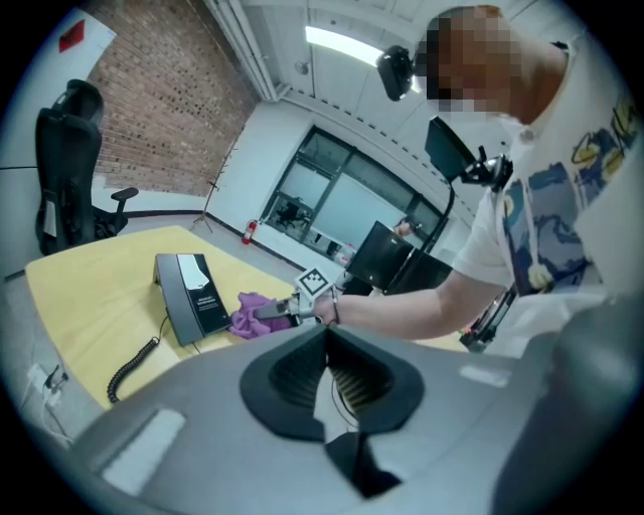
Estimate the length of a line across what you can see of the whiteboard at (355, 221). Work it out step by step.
Real size ≈ 117.2 cm
Edges: (343, 242), (374, 193)
Size in pixels = √((374 − 343)² + (242 − 193)²) = 58 px
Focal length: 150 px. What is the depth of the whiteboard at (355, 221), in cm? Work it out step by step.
Distance = focal length × real size ÷ size in pixels = 150 × 117.2 ÷ 58 = 303.1 cm
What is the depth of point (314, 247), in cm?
295.1
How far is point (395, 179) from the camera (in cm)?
277.0
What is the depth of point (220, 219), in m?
2.528
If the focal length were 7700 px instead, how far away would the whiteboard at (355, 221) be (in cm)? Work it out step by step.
Distance = focal length × real size ÷ size in pixels = 7700 × 117.2 ÷ 58 = 15559.3 cm
